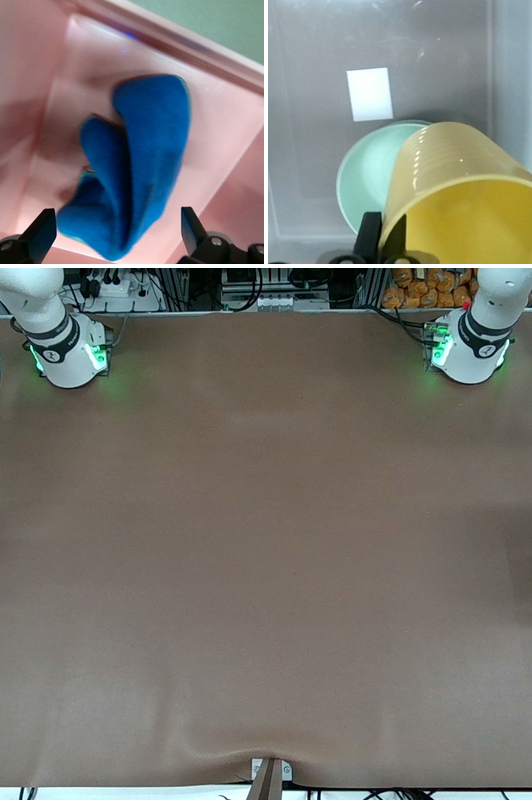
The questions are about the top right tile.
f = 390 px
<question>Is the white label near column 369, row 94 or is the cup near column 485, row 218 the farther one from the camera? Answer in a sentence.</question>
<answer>Between the white label near column 369, row 94 and the cup near column 485, row 218, the more distant from the lens is the white label.</answer>
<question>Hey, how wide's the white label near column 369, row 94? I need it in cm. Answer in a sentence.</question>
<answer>The white label near column 369, row 94 is approximately 3.6 cm in width.</answer>
